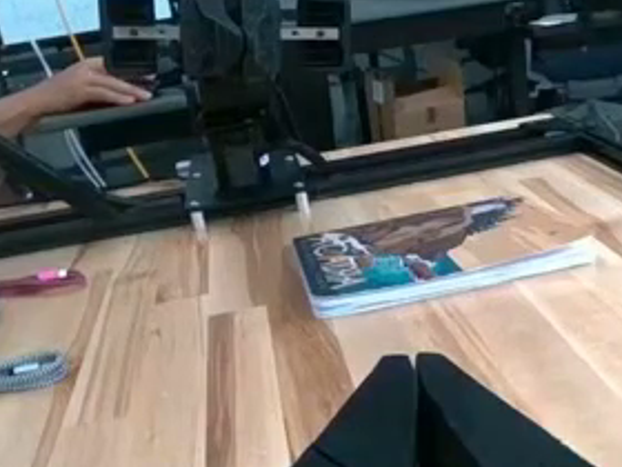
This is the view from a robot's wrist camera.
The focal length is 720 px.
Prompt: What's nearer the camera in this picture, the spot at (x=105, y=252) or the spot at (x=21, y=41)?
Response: Of the spot at (x=105, y=252) and the spot at (x=21, y=41), the lower depth value goes to the spot at (x=105, y=252).

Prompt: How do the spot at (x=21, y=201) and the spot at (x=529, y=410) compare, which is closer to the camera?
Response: Looking at the spot at (x=21, y=201) and the spot at (x=529, y=410), what sits nearer the lens is the spot at (x=529, y=410).

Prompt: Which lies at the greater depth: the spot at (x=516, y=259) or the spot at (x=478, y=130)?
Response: Between the spot at (x=516, y=259) and the spot at (x=478, y=130), the one lying at greater depth is the spot at (x=478, y=130).

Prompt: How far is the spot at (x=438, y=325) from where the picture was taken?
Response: The distance between the lens and the spot at (x=438, y=325) is 18.6 in.

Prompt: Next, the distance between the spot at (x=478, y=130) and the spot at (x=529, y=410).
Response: A straight line from the spot at (x=478, y=130) to the spot at (x=529, y=410) would be 21.7 in long.

